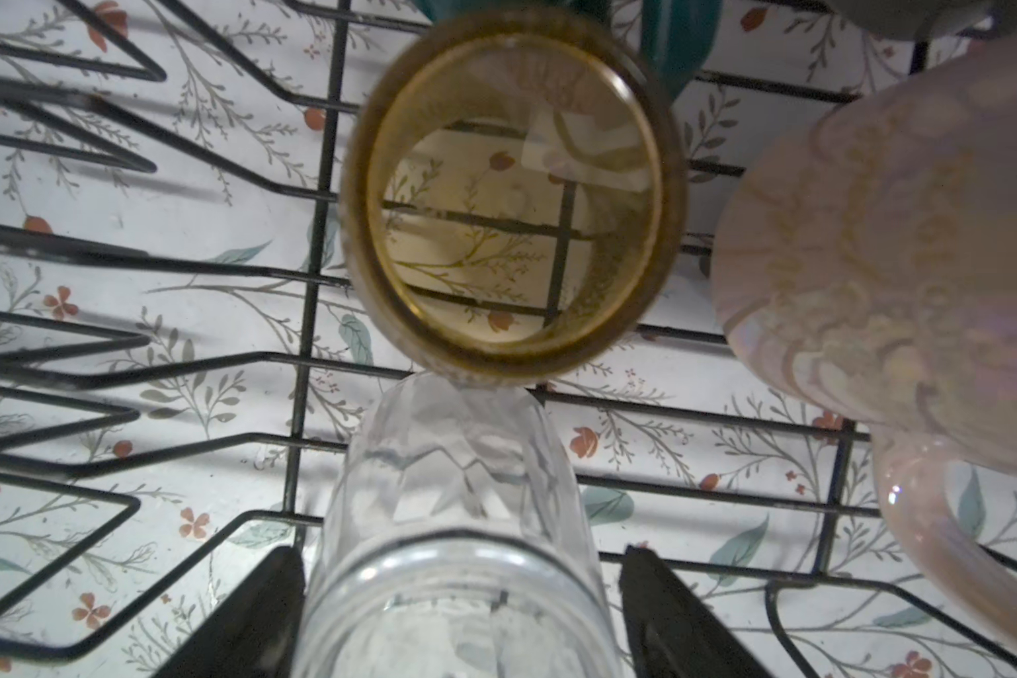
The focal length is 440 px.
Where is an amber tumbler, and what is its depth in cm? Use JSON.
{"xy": [514, 194], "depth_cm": 16.6}
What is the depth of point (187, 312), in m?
0.17
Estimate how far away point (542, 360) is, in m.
0.07
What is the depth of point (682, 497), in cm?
17.8
